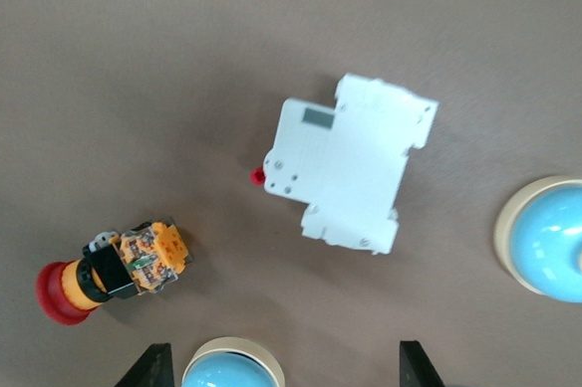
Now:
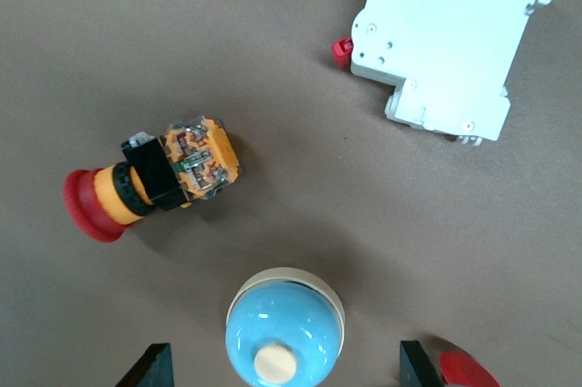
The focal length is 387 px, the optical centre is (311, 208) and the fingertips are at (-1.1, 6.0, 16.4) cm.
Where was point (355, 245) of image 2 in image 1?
[290, 319]
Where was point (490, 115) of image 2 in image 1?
[381, 234]
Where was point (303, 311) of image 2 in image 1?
[241, 380]
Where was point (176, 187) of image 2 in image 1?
[130, 283]
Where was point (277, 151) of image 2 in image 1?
[219, 243]
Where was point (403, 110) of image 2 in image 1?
[309, 229]
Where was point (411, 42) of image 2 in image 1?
[312, 176]
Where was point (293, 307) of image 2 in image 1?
[232, 379]
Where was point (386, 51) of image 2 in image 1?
[292, 182]
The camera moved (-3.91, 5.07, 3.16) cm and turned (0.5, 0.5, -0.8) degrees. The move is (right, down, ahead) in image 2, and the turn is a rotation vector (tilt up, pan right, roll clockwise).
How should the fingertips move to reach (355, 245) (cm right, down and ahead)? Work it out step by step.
Match in image 1: (290, 319)
Lens distortion: small
Corrected for the turn = (290, 319) rotated by (-0.5, -0.5, 0.8) degrees = (285, 322)
Disparity in y = 322 - 245 = 77 px
Pixels from centre = 322 - 208 = 114 px
Depth = (focal length · move down - pixels from centre · move ahead) / disparity = (387 · 5.07 - 114 · 3.16) / 77 = (1962.09 - 360.24) / 77 = 1601.85 / 77 = 20.8 cm
Right of the camera = (x - centre x) · depth / focal length = (355 - 311) · 20.8 / 387 = 2.4 cm
Down from the camera = (y - centre y) · depth / focal length = (245 - 208) · 20.8 / 387 = 2.0 cm
Offset = (right, down, depth) - fingertips = (2.4, 2.0, 20.8) - (-1.1, 6.0, 16.4) = (3.5, -4.0, 4.4) cm
Is that point where the fingertips would close? no
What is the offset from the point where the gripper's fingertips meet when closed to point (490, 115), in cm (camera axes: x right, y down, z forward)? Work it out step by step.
Match in image 1: (381, 234)
Lens distortion: small
Corrected for the turn = (381, 234) rotated by (-0.5, -0.5, 0.8) degrees = (377, 238)
Disparity in y = 238 - 115 = 123 px
Pixels from centre = 238 - 208 = 30 px
Depth = (focal length · move down - pixels from centre · move ahead) / disparity = (387 · 5.07 - 30 · 3.16) / 123 = (1962.09 - 94.8) / 123 = 1867.29 / 123 = 15.2 cm
Right of the camera = (x - centre x) · depth / focal length = (490 - 311) · 15.2 / 387 = 7.0 cm
Down from the camera = (y - centre y) · depth / focal length = (115 - 208) · 15.2 / 387 = -3.7 cm
Offset = (right, down, depth) - fingertips = (7.0, -3.7, 15.2) - (-1.1, 6.0, 16.4) = (8.1, -9.7, -1.2) cm
Is that point where the fingertips would close? no
